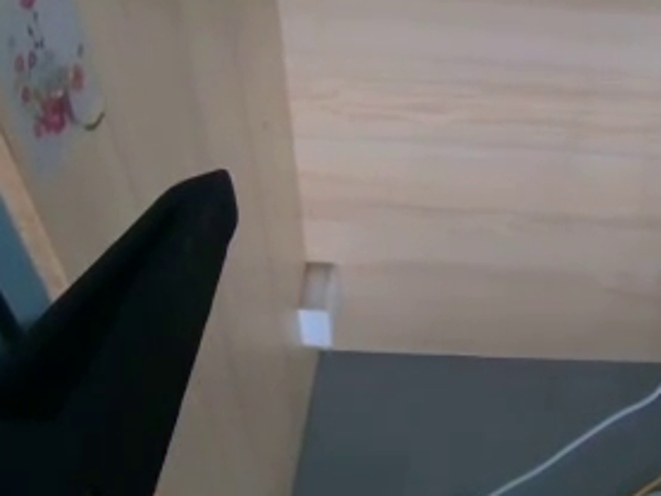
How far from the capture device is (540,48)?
774mm

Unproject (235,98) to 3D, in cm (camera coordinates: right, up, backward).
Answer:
(-7.3, 11.7, -65.9)

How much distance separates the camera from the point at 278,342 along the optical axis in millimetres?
916

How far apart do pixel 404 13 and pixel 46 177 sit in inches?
18.45

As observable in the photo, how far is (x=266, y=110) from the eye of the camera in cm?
76.2

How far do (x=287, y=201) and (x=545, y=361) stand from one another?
49.8 cm

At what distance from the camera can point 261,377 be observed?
84.6cm

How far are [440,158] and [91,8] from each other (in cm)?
54.2

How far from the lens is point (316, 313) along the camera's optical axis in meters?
1.017

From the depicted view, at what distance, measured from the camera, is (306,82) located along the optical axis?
32.88 inches

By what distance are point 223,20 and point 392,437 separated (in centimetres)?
67.9

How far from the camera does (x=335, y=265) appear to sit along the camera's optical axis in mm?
1056

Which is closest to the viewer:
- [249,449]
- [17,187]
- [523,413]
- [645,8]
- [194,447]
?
[17,187]

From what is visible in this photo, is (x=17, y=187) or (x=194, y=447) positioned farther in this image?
(x=194, y=447)

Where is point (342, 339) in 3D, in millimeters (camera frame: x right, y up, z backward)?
(22, -137, -1180)

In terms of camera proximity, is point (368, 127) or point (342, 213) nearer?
point (368, 127)

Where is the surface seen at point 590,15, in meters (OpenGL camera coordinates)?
(0.251, 0.225, -0.740)

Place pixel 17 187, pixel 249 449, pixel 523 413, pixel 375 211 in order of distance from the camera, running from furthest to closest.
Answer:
pixel 523 413, pixel 375 211, pixel 249 449, pixel 17 187

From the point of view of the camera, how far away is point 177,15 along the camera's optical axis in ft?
1.702

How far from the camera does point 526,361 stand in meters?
1.157

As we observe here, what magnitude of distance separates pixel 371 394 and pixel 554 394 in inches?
10.44

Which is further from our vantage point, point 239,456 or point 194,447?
point 239,456

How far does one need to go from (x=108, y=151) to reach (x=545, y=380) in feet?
2.796
